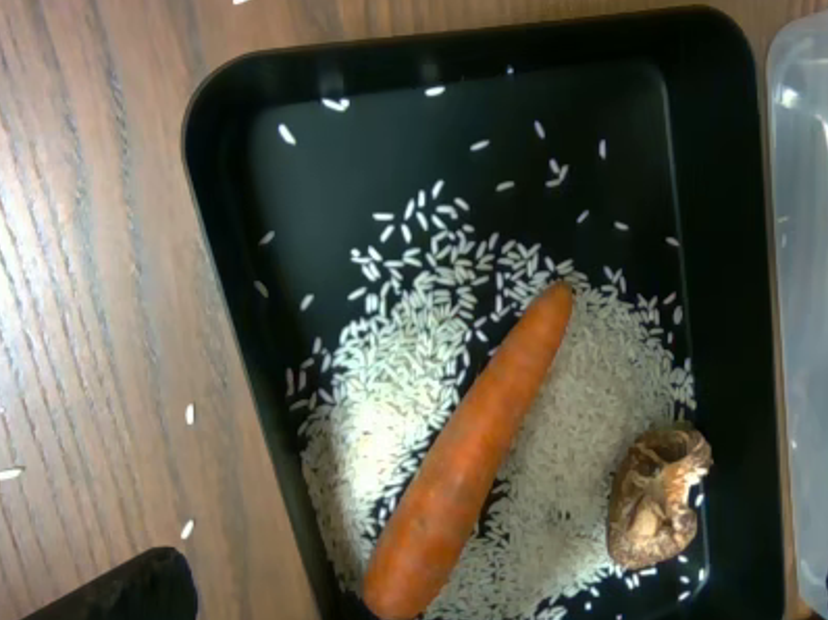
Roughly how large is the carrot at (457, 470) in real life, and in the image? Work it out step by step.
True size: about 13.2 cm
Opposite edges: (383, 619), (549, 288)
Size in pixels = sqrt((549 - 383)^2 + (619 - 288)^2) = 370 px
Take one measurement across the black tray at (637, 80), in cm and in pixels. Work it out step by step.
True size: about 19.1 cm
Opposite edges: (256, 402), (772, 349)
Size in pixels = sqrt((772 - 256)^2 + (402 - 349)^2) = 519 px
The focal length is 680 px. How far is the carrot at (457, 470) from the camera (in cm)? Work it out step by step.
Distance from the camera = focal length * true size / size in pixels = 680 * 13.2 / 370 = 24.3 cm
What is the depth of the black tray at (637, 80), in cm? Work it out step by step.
Distance from the camera = focal length * true size / size in pixels = 680 * 19.1 / 519 = 25.0 cm
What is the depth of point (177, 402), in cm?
21.9
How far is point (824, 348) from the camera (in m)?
0.327
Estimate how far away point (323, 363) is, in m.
0.232
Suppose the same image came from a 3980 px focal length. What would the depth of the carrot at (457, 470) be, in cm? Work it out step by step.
Distance from the camera = focal length * true size / size in pixels = 3980 * 13.2 / 370 = 142.0 cm
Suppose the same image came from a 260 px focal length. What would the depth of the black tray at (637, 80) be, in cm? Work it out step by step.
Distance from the camera = focal length * true size / size in pixels = 260 * 19.1 / 519 = 9.6 cm
